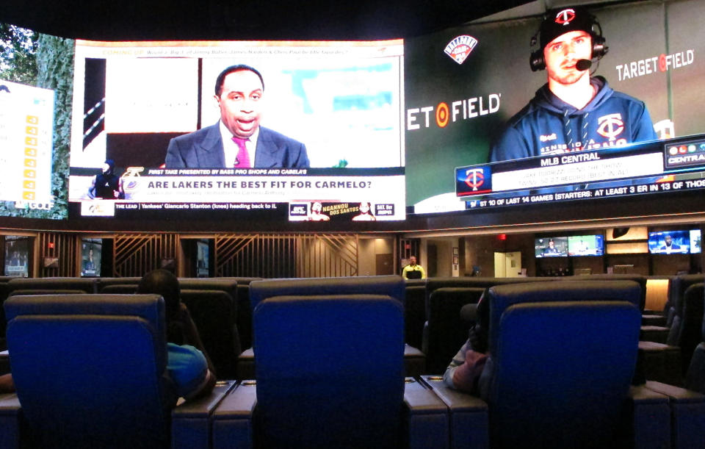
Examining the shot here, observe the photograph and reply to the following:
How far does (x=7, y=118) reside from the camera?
1014cm

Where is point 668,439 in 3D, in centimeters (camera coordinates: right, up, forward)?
(98, -67, 168)

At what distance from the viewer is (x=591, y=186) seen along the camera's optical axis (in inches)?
348

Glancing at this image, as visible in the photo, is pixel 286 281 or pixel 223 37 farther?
pixel 223 37

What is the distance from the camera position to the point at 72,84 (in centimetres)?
1101

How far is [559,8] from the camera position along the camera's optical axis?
32.0 ft

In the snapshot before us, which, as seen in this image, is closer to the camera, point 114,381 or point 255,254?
point 114,381

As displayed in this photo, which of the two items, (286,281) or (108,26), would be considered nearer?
(286,281)

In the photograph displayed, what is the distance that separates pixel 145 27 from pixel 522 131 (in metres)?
8.01

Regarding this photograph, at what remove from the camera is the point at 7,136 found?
33.2ft

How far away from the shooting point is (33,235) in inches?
394

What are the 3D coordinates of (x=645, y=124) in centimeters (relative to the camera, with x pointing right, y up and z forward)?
(480, 163, 883)

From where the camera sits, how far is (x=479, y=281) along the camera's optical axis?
109 inches

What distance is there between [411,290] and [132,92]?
30.4ft

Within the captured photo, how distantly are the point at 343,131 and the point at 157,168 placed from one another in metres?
3.75

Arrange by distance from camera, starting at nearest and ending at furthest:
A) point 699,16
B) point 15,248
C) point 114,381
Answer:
point 114,381 < point 699,16 < point 15,248

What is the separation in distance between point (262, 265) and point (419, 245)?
327 cm

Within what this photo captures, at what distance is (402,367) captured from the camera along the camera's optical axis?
5.47 feet

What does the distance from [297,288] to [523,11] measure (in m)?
10.2

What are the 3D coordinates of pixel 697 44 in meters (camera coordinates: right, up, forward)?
(5.46, 2.85, 8.55)

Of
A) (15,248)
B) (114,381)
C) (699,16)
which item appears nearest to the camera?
(114,381)

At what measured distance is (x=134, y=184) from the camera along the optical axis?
1049cm

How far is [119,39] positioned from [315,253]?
6077mm
